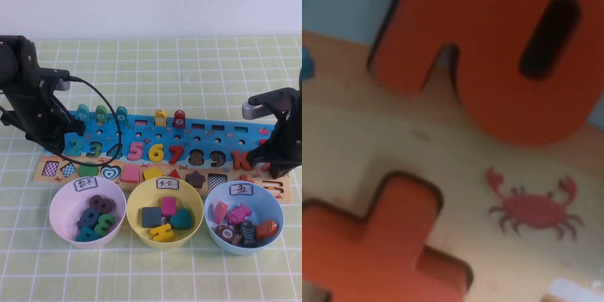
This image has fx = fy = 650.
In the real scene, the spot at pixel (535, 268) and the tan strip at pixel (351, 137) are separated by 5 cm, point to point.
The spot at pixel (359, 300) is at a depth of 13 cm.
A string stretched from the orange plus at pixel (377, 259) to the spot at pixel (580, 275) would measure 4 cm.
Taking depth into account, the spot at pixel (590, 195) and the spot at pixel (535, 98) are 2 cm apart.
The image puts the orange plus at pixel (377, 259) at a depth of 13 cm.
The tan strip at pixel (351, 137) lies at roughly 12 cm from the camera.
